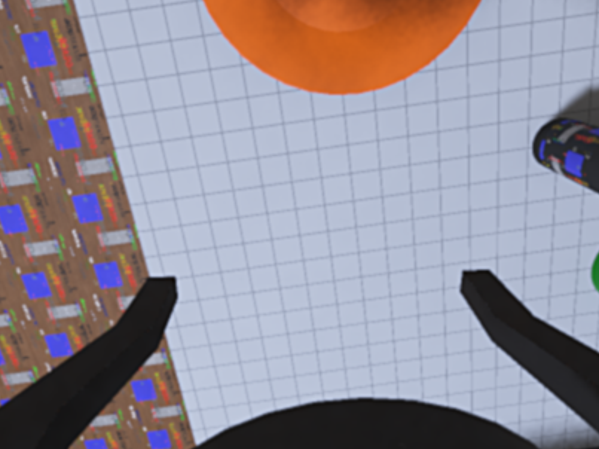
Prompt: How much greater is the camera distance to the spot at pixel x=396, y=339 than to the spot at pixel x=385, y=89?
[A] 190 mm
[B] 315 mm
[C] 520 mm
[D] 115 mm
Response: D

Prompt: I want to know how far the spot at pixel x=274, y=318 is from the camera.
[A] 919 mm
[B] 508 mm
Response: B

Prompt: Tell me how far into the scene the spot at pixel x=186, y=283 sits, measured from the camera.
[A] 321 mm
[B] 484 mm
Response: B

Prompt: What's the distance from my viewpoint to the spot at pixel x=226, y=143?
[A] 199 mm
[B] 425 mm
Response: B

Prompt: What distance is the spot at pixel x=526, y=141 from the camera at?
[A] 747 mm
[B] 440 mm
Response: B

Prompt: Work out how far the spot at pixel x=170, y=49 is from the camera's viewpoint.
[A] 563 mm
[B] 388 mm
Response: B

